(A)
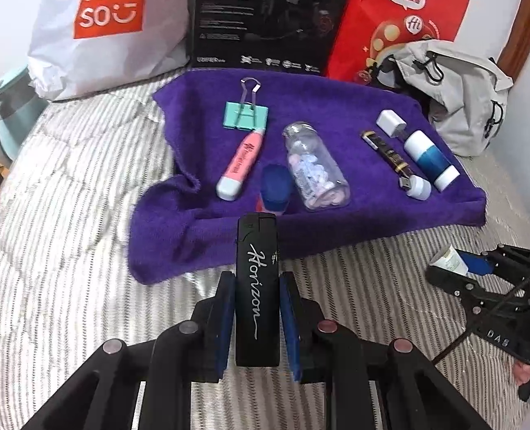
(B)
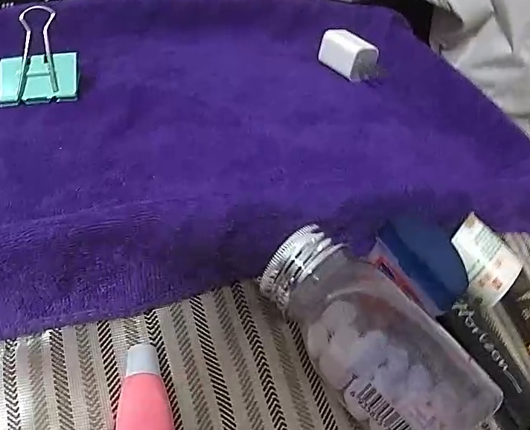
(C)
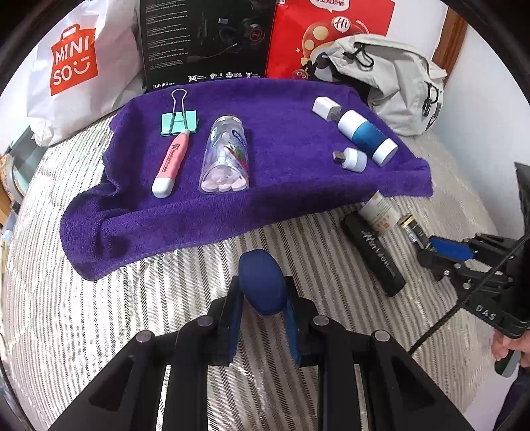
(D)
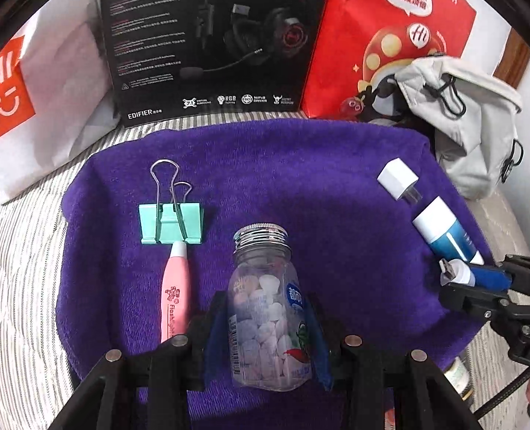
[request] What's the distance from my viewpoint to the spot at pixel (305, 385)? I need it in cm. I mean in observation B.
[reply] 14.0 cm
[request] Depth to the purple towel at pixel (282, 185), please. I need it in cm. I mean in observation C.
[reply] 13.2 cm
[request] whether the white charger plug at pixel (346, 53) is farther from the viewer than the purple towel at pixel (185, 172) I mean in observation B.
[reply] Yep
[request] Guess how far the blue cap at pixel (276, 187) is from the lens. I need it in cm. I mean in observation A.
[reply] 16.8 cm
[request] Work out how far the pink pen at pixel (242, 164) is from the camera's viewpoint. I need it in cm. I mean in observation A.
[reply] 20.5 cm
